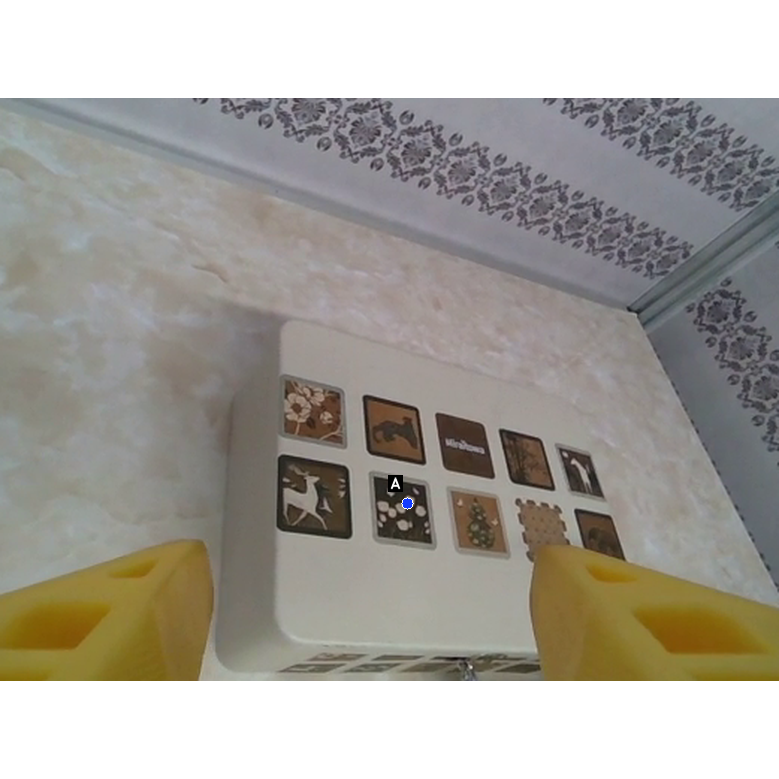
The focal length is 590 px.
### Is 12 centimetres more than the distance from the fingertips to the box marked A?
no

